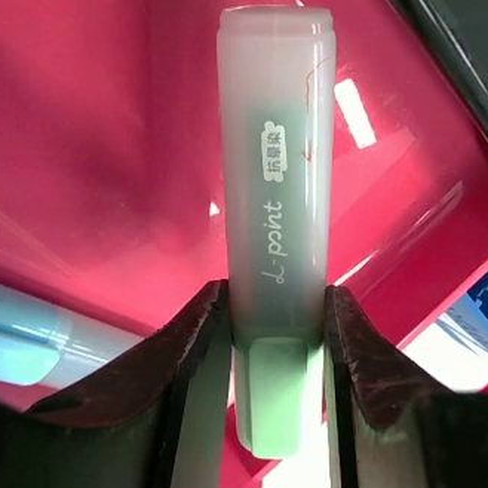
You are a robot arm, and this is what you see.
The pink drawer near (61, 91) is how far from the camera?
0.127 meters
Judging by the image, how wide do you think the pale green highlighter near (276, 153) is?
0.021 meters
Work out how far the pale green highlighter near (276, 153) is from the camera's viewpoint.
0.111 meters
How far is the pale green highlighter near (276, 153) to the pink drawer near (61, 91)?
0.052 meters
